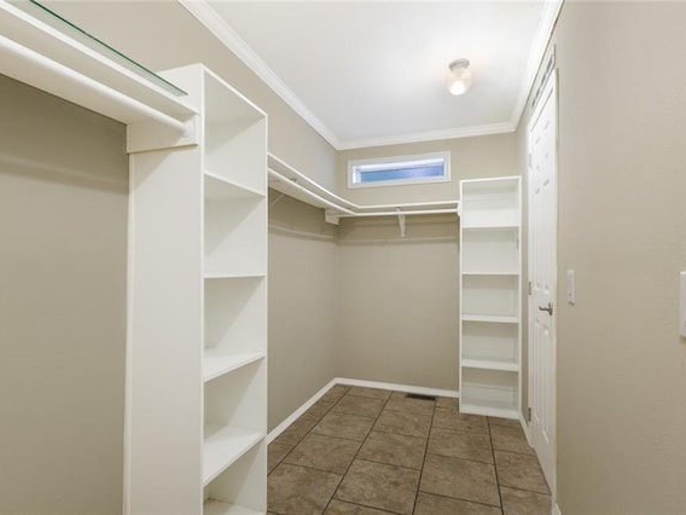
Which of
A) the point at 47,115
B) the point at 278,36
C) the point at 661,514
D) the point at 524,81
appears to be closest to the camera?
the point at 661,514

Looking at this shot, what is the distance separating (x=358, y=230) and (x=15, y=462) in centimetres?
303

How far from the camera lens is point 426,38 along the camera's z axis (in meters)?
2.01

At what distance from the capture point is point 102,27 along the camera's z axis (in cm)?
127

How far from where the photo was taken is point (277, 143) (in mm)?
2528

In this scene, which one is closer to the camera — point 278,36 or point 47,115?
point 47,115

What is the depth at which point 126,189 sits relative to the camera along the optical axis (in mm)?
1348

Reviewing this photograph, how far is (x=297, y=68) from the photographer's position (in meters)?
2.32

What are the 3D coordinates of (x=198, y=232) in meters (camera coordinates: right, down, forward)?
(-0.54, -0.09, 1.25)

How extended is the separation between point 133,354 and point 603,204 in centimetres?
183

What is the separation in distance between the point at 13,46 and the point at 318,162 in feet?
8.49

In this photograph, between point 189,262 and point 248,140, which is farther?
point 248,140

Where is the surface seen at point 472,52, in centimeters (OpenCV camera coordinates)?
(84, -133, 215)

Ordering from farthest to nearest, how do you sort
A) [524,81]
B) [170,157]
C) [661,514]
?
[524,81]
[170,157]
[661,514]

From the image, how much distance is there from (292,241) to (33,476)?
1.99 metres

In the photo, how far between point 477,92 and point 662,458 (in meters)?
2.58

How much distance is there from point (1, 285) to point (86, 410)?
0.52 metres

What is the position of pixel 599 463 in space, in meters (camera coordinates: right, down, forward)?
(0.88, 0.70, 1.14)

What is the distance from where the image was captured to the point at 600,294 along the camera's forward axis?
3.78 ft

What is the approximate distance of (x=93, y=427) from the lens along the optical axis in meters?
1.22

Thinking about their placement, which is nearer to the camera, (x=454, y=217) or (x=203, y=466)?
(x=203, y=466)

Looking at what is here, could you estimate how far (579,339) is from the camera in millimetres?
1368

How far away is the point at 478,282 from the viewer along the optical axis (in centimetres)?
315
